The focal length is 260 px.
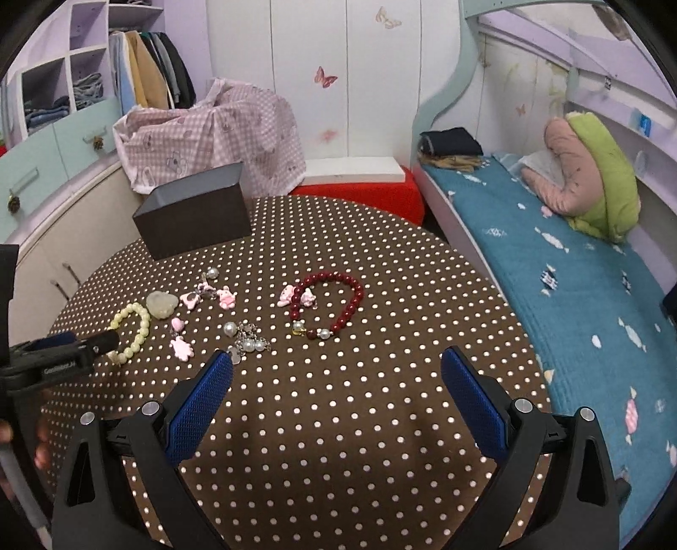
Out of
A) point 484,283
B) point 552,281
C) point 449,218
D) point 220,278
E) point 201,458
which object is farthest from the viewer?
point 449,218

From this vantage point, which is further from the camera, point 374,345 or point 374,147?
point 374,147

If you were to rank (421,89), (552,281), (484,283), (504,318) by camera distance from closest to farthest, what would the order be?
(504,318) < (484,283) < (552,281) < (421,89)

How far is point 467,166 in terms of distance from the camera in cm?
113.7

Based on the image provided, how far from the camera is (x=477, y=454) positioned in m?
0.118

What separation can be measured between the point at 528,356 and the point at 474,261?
0.698 meters

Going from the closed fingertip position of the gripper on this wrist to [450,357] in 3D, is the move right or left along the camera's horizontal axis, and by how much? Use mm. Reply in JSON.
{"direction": "right", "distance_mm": 50}

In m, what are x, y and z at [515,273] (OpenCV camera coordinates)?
(0.523, -0.025, 0.625)

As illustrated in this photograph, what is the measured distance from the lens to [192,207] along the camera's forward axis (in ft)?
0.832

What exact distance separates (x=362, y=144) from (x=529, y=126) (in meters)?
1.167

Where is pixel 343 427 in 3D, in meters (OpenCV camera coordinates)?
(0.006, 0.090, 0.144)

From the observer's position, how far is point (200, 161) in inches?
26.99

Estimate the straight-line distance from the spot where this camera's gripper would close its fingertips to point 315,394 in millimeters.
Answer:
51

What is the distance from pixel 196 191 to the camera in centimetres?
32.4

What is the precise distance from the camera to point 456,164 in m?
1.133

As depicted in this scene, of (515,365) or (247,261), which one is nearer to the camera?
(515,365)

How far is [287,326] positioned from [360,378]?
0.071m

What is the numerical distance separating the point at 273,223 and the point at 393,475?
0.292 m

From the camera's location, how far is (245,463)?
0.415ft

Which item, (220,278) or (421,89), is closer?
(220,278)

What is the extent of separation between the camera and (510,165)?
1197 millimetres

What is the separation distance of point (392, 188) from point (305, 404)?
1.223 m

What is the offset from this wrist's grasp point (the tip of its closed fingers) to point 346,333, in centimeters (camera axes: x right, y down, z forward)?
(0.8, 0.2, 6.7)

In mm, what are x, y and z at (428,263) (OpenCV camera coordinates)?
(93, -18, 246)

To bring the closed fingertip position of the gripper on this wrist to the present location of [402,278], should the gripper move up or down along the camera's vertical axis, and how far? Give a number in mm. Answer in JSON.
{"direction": "up", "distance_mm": 39}

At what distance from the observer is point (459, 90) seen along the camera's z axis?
1063 millimetres

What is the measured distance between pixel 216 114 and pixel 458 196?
0.953 metres
